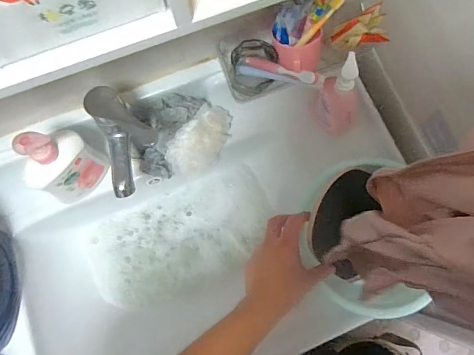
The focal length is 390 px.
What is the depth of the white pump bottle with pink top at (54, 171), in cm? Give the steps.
Edge pixels: (24, 168), (109, 168)
Physical size ≈ 12.3 cm
Apparent size = 109 - 24 = 85 px
Distance = focal length · physical size / apparent size = 390 · 12.3 / 85 = 56.4 cm
